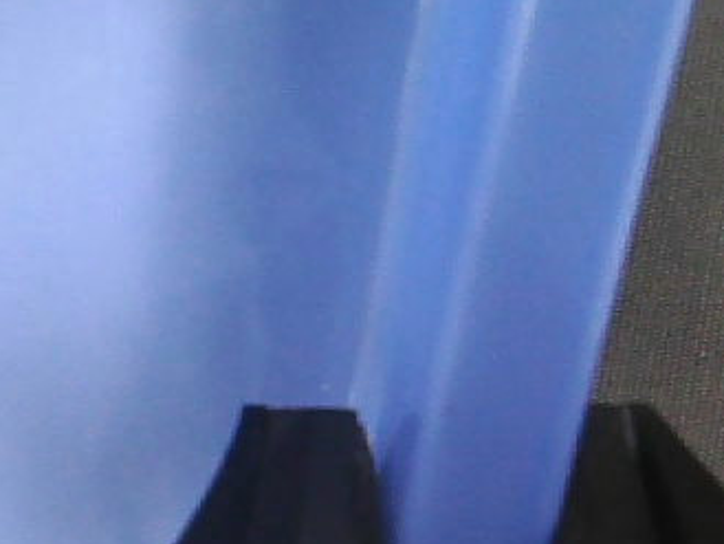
Measured from the camera, the spot at <73, 3> is 14 centimeters away.
The depth of the spot at <384, 457> is 11 centimeters.
From where the picture was taken, the spot at <410, 423> is about 10 centimeters away.
Given the spot at <377, 283> and the spot at <694, 256>, the farther one from the lens is the spot at <694, 256>.
From where the picture was taken, the spot at <331, 186> is about 15 centimeters away.
Along the camera's viewing axis, the spot at <148, 445> is 16 centimeters out.
